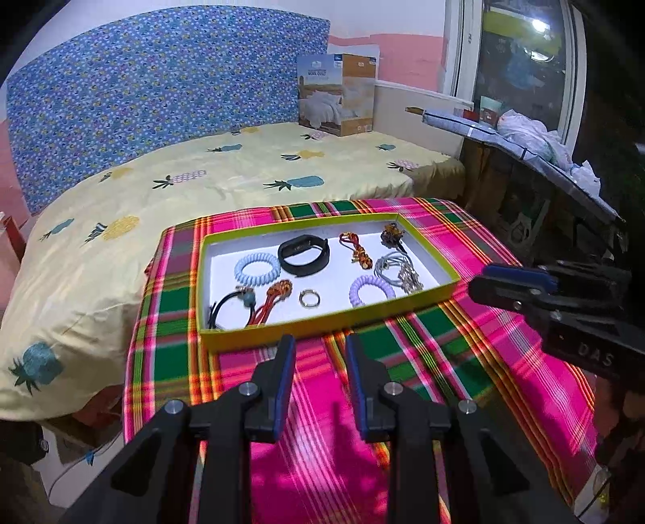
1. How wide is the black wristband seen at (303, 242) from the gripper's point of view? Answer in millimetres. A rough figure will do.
63
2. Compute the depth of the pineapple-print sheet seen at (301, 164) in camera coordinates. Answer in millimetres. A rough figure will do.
811
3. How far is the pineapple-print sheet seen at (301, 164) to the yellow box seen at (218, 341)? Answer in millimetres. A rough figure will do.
764
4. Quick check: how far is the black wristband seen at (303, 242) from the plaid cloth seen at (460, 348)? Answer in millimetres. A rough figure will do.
224
